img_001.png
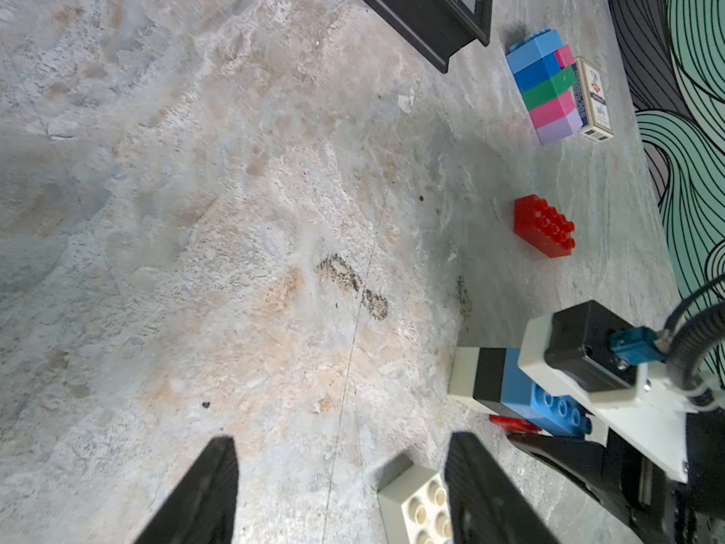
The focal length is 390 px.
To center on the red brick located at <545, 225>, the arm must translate right.
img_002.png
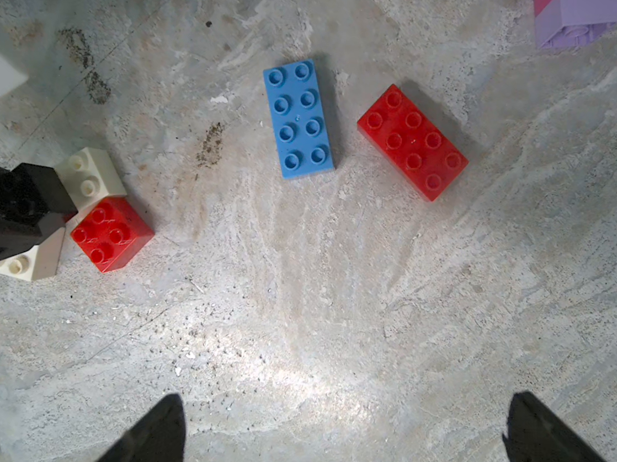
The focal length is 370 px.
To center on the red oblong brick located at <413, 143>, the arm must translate right.
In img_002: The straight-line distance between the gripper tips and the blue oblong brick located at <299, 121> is 0.161 meters.
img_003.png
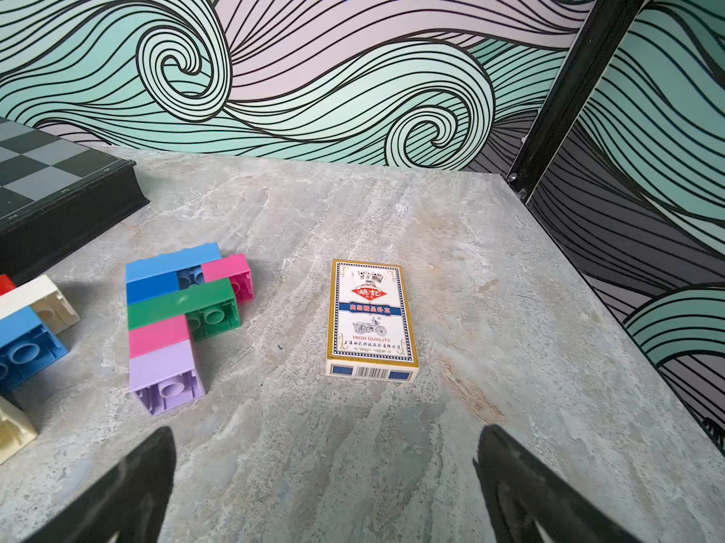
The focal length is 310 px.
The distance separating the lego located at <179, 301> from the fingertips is 0.138 meters.
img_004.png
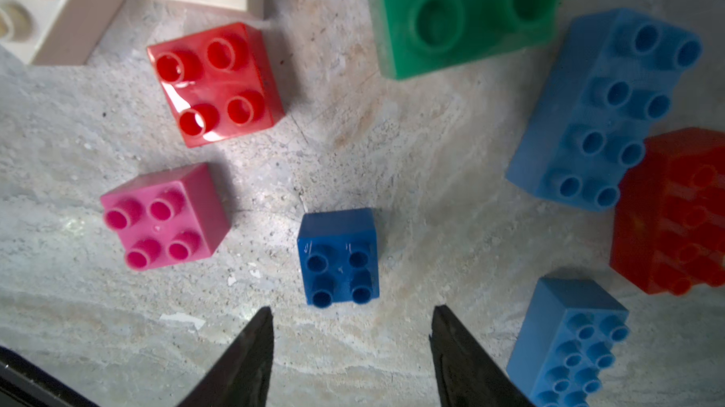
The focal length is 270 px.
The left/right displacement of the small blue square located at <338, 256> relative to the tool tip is 0.005 meters left.
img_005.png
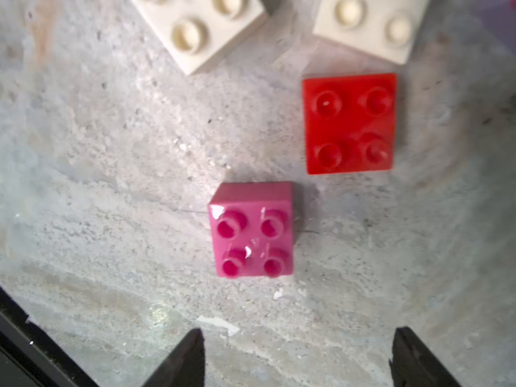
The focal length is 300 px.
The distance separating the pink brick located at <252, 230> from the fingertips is 0.040 meters.
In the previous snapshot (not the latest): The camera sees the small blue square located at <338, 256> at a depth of 0.106 meters.
